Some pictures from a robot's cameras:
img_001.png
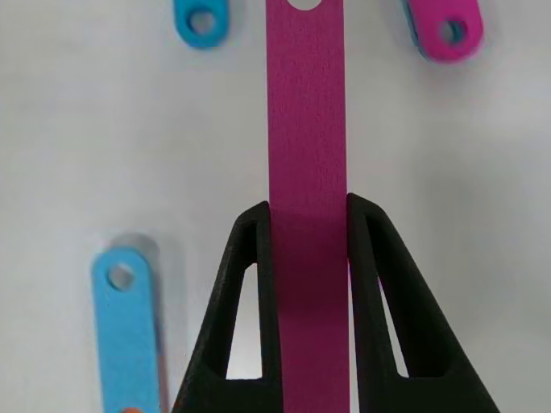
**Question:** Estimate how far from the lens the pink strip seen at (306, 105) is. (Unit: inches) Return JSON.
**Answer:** {"value_in": 5.0}

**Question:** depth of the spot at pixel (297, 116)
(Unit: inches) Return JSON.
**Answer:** {"value_in": 5.0}

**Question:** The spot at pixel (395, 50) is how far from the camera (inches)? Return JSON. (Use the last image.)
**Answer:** {"value_in": 7.3}

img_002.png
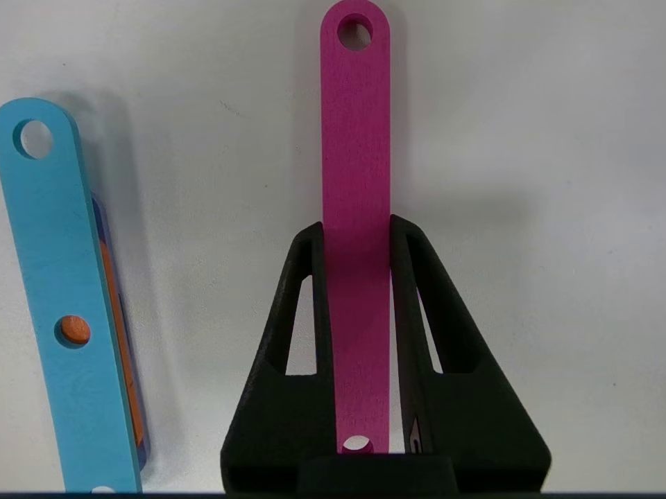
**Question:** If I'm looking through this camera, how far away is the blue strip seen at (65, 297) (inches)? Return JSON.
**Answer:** {"value_in": 4.6}

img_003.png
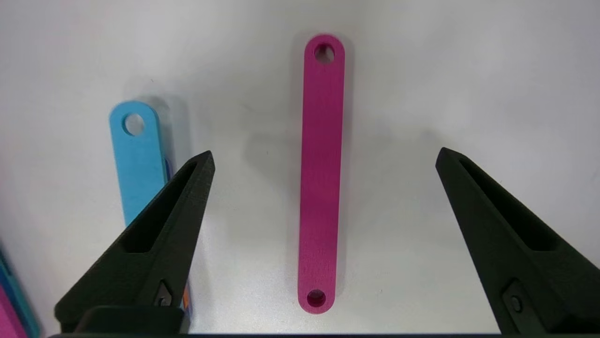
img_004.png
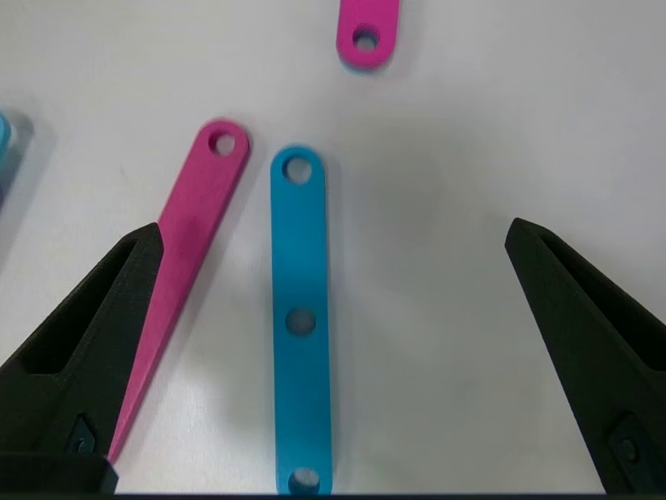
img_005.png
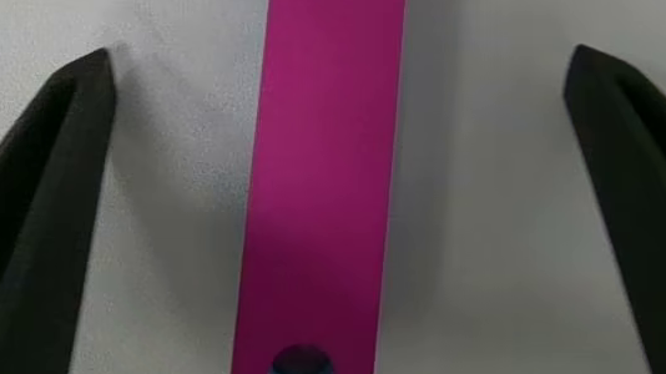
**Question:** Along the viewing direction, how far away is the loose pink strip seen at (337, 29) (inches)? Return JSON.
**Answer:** {"value_in": 4.4}

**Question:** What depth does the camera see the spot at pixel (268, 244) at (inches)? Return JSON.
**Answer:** {"value_in": 4.4}

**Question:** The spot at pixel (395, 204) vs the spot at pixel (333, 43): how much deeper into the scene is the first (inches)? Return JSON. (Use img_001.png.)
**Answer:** {"value_in": 2.3}

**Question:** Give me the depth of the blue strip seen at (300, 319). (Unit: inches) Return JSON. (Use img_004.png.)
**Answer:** {"value_in": 5.9}

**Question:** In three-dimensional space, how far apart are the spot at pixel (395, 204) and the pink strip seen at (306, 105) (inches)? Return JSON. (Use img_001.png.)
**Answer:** {"value_in": 2.8}

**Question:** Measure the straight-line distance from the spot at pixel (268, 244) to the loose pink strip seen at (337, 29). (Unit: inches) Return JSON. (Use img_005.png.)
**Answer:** {"value_in": 1.2}

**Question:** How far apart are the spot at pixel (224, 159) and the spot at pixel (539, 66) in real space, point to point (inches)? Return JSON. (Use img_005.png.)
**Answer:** {"value_in": 2.1}

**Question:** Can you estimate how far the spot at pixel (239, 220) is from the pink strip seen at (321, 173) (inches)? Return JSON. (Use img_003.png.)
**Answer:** {"value_in": 1.8}

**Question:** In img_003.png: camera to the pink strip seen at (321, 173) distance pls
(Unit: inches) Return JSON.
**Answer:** {"value_in": 5.4}

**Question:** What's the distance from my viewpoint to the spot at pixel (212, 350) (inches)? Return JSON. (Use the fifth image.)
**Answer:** {"value_in": 5.0}

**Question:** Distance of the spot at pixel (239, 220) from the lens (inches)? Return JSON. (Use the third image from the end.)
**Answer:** {"value_in": 5.8}

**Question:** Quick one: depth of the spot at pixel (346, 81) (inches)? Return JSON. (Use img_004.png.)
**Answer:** {"value_in": 6.5}

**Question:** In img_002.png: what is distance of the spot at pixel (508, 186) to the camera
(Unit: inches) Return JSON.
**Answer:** {"value_in": 5.1}

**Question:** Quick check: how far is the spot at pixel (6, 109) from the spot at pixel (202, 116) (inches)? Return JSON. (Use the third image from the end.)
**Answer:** {"value_in": 3.6}

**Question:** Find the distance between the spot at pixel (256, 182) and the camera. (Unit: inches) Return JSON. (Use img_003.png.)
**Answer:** {"value_in": 5.7}

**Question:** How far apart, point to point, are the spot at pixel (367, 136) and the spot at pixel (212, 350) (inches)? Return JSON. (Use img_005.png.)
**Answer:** {"value_in": 1.6}

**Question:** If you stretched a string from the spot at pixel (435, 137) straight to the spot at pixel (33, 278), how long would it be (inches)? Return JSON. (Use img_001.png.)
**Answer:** {"value_in": 6.0}

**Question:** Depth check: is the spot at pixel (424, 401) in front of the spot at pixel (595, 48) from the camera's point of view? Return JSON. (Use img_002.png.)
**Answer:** {"value": true}

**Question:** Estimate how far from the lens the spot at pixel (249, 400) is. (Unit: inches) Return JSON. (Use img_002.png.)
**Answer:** {"value_in": 3.2}

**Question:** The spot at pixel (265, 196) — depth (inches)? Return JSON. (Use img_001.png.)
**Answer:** {"value_in": 7.3}

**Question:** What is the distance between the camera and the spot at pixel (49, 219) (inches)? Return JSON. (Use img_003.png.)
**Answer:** {"value_in": 5.7}

